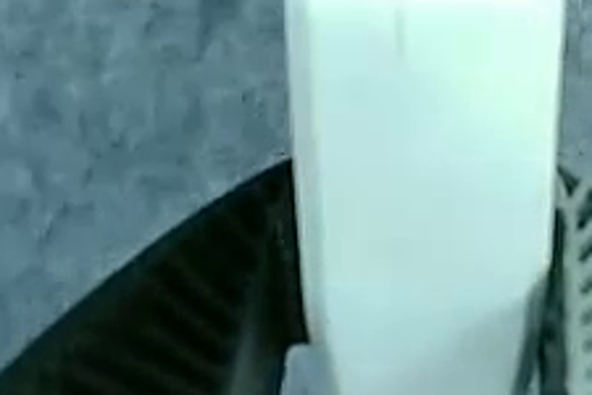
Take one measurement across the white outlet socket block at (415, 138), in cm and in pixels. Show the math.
Real span ≈ 2.3 cm
Edge pixels: (293, 138), (556, 138)
Span in the image = 556 - 293 = 263 px
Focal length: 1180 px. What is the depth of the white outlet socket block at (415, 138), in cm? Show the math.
Distance = focal length * real span / span in the image = 1180 * 2.3 / 263 = 10.3 cm
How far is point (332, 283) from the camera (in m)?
0.110
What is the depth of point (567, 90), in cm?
16.4
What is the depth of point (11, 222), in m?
0.170
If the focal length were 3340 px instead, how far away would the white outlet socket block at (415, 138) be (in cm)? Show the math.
Distance = focal length * real span / span in the image = 3340 * 2.3 / 263 = 29.2 cm
